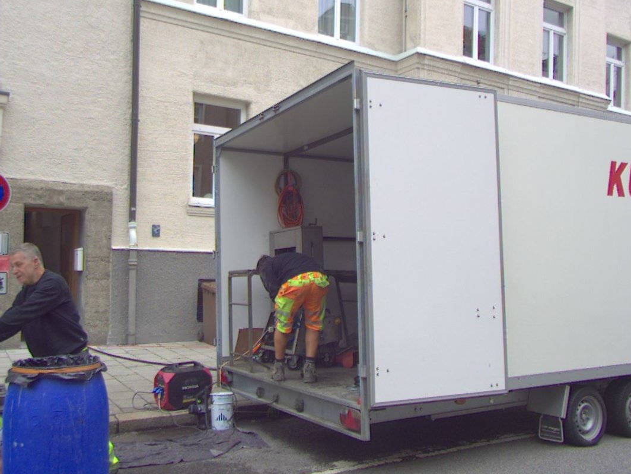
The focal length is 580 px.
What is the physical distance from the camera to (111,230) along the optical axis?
31.9ft

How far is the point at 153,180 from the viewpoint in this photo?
10.2 meters

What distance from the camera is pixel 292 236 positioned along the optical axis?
6381 millimetres

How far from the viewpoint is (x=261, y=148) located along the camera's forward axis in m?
6.62

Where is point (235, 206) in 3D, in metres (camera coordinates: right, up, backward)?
(-0.88, 0.33, -6.39)

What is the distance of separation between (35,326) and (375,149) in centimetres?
265

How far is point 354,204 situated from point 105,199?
664 centimetres

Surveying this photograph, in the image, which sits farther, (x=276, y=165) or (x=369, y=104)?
(x=276, y=165)

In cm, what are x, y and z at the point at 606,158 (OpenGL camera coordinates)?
(266, 69, -581)

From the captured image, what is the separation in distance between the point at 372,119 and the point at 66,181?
22.3 feet

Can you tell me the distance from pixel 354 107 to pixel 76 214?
287 inches

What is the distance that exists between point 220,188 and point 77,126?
4.48m

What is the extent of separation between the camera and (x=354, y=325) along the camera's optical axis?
4.17m

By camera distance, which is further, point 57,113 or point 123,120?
point 123,120

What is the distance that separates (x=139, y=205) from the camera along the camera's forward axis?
10.0 meters

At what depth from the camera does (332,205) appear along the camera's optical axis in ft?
23.3

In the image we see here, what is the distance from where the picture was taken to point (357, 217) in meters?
4.16

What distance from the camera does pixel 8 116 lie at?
28.9 feet

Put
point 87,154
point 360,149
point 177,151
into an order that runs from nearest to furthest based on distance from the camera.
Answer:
point 360,149
point 87,154
point 177,151

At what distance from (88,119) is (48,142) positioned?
2.60 ft

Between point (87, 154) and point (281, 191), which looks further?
point (87, 154)

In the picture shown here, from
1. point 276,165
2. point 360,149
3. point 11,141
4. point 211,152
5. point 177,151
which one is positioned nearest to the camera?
point 360,149

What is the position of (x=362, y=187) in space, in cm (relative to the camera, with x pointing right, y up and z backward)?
(32, 33, -417)
